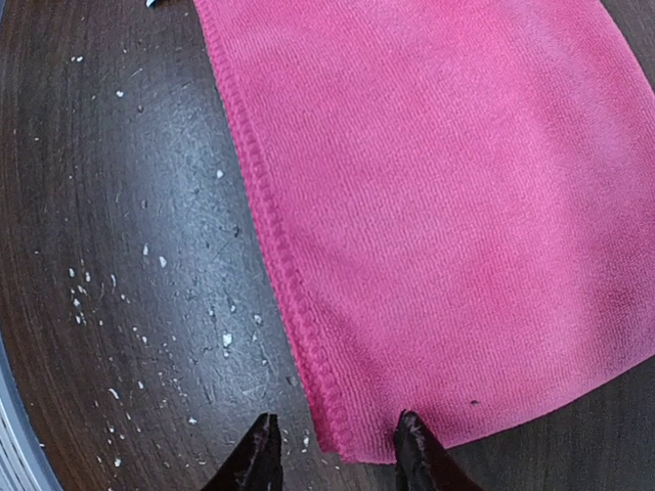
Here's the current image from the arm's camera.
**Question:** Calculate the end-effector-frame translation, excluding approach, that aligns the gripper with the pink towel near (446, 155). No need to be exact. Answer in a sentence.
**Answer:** Shift 31 millimeters right and 72 millimeters up.

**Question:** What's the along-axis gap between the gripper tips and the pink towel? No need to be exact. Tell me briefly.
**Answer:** About 35 millimeters, forward only.

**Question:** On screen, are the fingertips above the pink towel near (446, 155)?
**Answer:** No.

